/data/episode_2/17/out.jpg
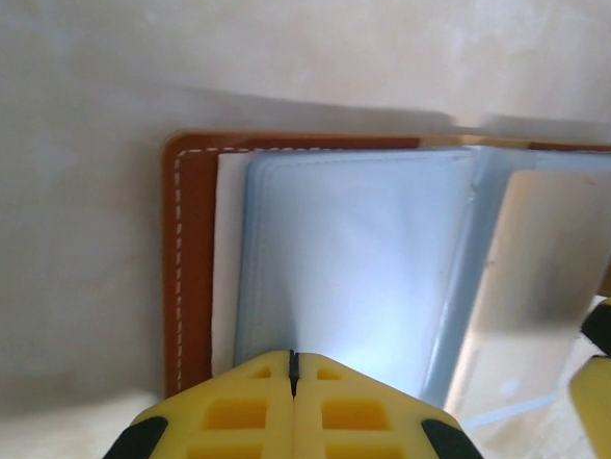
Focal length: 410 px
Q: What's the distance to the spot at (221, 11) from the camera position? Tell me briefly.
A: Its depth is about 0.071 metres.
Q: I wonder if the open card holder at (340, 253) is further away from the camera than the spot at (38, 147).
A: yes
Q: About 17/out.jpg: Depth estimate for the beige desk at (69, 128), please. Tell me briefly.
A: The beige desk at (69, 128) sits about 0.067 metres away.
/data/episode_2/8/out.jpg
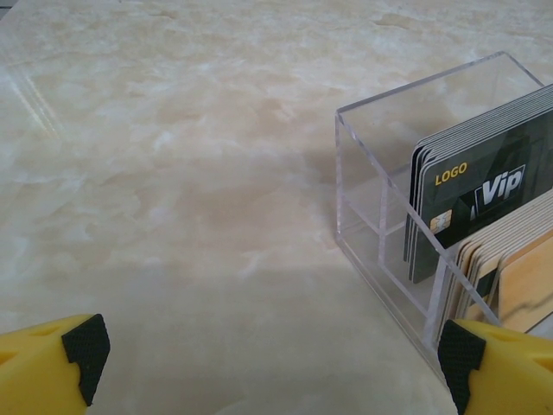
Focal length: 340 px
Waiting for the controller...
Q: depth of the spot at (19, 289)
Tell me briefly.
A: The spot at (19, 289) sits about 0.156 metres away.
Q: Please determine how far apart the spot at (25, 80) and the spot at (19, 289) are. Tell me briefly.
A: It's about 0.178 metres.
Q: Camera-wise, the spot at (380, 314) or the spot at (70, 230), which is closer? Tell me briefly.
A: That's the spot at (380, 314).
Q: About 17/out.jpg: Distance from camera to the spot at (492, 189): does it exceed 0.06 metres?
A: yes
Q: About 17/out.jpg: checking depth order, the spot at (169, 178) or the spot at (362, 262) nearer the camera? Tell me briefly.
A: It's the spot at (169, 178).
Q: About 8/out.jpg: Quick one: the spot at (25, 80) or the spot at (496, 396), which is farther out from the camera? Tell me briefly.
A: Looks like the spot at (25, 80).
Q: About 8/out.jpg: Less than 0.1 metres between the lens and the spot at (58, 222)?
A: no
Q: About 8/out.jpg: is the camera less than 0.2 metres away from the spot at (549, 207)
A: yes
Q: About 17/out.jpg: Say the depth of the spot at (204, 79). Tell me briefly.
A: Approximately 0.074 metres.
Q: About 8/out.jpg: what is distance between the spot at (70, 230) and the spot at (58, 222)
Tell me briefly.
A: They're about 0.009 metres apart.
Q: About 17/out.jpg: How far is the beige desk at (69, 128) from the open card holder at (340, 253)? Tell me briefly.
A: It comes to 0.058 metres.
